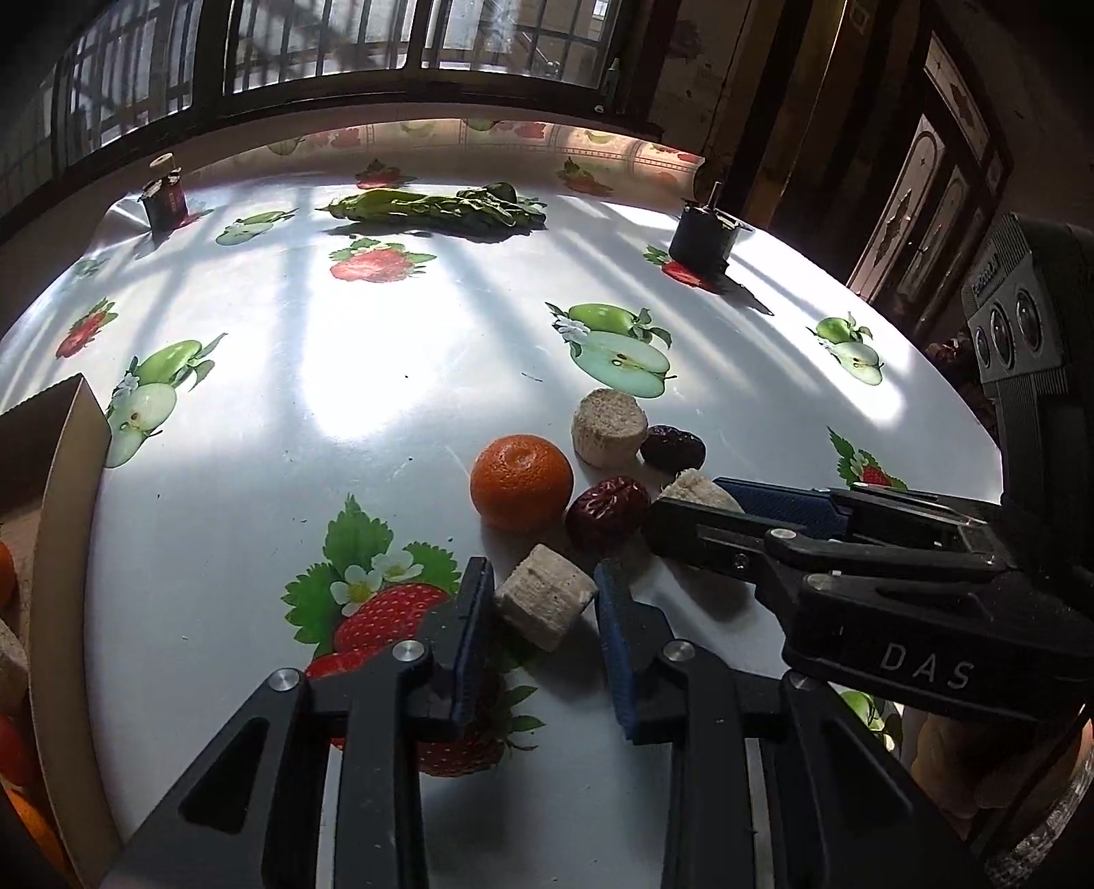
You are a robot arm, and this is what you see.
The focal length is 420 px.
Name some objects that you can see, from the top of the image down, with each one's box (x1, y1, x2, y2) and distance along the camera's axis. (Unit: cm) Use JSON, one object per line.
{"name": "green leafy vegetable", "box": [321, 182, 546, 235], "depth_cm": 29.2}
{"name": "black cylindrical container", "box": [669, 201, 740, 278], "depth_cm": 31.3}
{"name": "dried red date", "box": [641, 425, 706, 475], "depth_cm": 15.7}
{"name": "green leafy vegetable", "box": [323, 494, 393, 574], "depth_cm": 12.3}
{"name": "green leafy vegetable", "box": [282, 563, 341, 656], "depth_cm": 10.5}

